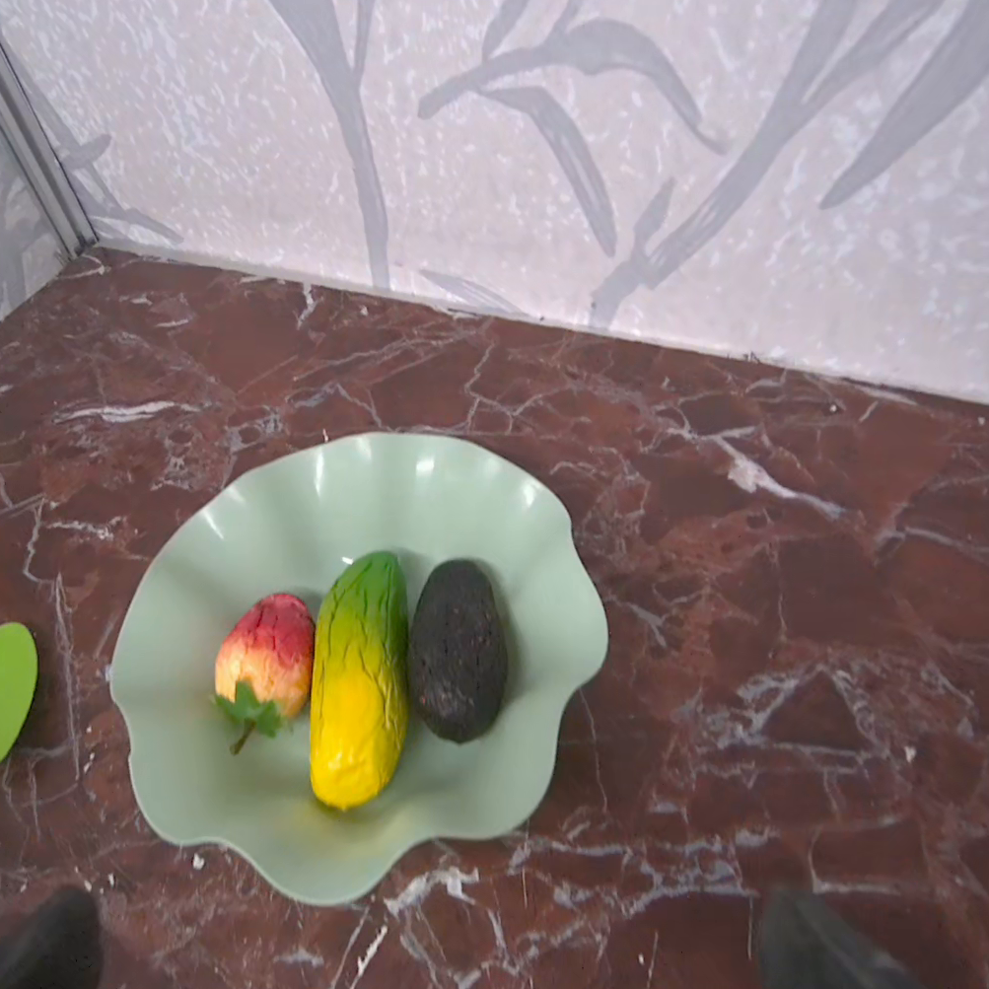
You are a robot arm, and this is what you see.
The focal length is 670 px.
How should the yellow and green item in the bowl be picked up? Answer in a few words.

Grip gently around its middle

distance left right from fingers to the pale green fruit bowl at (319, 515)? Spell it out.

left: two inches

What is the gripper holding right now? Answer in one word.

Nothing

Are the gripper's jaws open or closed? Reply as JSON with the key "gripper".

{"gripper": "open"}

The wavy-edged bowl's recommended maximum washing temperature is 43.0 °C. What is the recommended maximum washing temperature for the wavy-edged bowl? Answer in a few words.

43.0 °C

